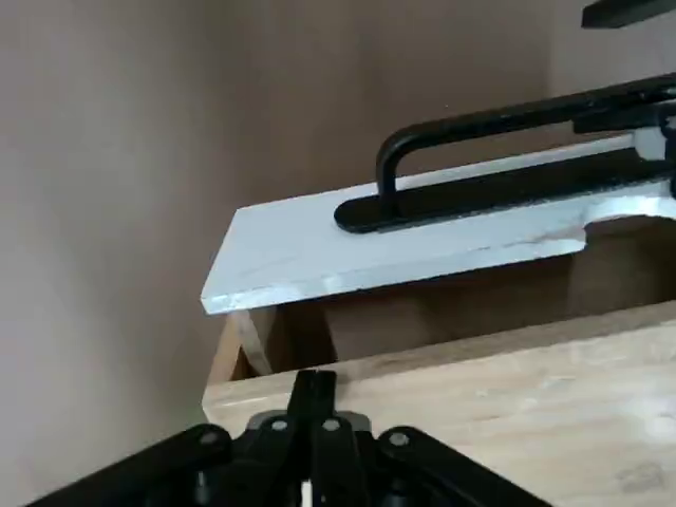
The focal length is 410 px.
> Can you tell how far point (186, 280) is from the camera?
37.3 cm.
> From the camera, how far is the drawer at pixel (306, 250)?
16.6 cm.
> Of point (625, 352) and point (533, 455), which has the smaller depth?
Point (625, 352).
> Find the distance between point (300, 163) and the camera.
32.4 cm.
> how far between point (625, 352) and point (345, 199)
13.1 cm.
> What's the distance to point (308, 208) from the camera position?
19.3 cm.
> What is the distance between the camera and point (345, 199)?
19.3 cm.
> Tell me how far it is between point (533, 455) and the drawer at pixel (306, 250).
14.0 cm.
